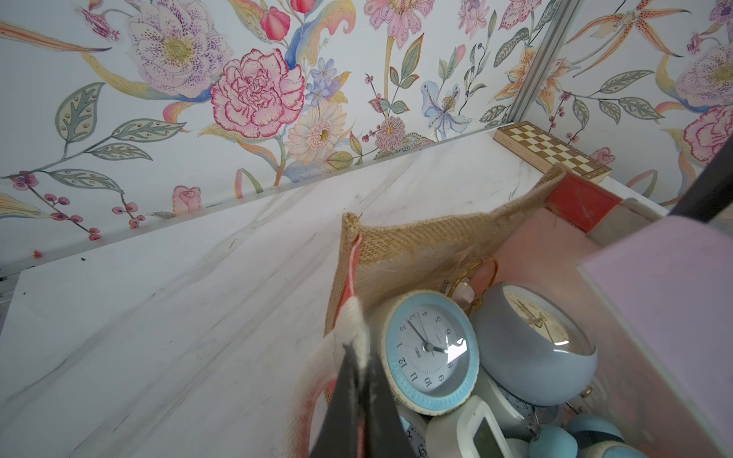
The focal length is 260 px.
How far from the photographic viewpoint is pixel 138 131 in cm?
37.2

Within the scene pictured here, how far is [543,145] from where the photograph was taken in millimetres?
645

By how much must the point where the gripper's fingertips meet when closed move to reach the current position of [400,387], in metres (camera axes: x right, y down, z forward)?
(0.024, 0.052, 0.075)

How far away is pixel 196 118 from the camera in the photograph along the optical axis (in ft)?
1.315

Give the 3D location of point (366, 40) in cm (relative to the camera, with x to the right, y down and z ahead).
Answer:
(0.6, -31.2, 46.8)

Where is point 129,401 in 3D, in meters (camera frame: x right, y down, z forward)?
(-0.250, 0.180, 0.274)

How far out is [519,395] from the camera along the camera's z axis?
0.184m

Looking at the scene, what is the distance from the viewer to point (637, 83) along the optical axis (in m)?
0.582

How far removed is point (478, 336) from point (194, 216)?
0.477 meters

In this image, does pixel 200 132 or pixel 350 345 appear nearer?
pixel 350 345

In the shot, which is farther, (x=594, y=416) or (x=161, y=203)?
(x=161, y=203)

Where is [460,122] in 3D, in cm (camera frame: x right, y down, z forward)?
(28.1, -27.2, 73.9)

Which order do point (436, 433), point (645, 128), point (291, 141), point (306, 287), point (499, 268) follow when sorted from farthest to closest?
1. point (645, 128)
2. point (291, 141)
3. point (306, 287)
4. point (499, 268)
5. point (436, 433)

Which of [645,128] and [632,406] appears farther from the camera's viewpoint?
[645,128]

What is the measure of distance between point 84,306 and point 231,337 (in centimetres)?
20.3

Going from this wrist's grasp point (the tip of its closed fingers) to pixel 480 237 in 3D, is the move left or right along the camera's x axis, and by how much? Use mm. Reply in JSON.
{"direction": "right", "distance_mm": 84}

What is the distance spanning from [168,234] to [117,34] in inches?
10.12

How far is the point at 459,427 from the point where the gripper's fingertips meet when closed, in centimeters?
11.9

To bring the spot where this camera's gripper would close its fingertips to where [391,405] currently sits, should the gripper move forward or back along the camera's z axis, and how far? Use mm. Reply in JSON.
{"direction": "back", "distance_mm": 26}

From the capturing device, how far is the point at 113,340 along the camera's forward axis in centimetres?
31.3

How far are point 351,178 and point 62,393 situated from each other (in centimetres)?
48.3

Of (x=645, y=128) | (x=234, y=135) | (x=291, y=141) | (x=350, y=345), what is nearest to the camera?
(x=350, y=345)

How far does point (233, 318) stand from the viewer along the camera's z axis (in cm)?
33.9

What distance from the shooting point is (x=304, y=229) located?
447 millimetres

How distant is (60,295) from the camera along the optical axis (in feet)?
1.130

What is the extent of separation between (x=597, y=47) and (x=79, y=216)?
43.53 inches

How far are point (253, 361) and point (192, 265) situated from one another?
0.176 metres
